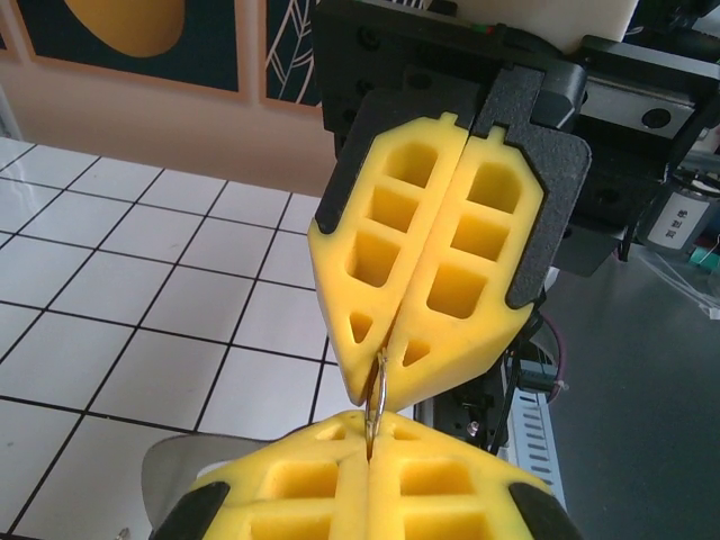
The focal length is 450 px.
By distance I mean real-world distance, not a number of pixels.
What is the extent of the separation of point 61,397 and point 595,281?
0.65 metres

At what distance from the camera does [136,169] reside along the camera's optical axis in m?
0.67

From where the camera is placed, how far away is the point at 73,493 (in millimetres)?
349

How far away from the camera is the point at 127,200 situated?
614 mm

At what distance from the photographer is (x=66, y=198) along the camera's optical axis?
599 millimetres

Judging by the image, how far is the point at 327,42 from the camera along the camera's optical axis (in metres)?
0.12

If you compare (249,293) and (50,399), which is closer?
(50,399)

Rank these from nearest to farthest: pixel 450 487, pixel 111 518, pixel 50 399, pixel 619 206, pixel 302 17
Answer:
1. pixel 450 487
2. pixel 619 206
3. pixel 111 518
4. pixel 50 399
5. pixel 302 17

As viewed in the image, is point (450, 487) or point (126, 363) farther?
point (126, 363)

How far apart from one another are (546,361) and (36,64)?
83.4 cm

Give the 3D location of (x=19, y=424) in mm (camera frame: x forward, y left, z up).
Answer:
(380, 292, -131)

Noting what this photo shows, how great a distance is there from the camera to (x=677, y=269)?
0.67 meters

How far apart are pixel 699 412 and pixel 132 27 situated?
864 millimetres

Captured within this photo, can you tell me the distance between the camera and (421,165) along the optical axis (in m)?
0.11

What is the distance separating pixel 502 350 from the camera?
0.10m

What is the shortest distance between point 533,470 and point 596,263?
34.1 cm

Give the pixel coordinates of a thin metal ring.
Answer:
[380,388]

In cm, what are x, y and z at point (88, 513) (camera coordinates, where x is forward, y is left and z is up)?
(34.0, 20.8, -18.6)
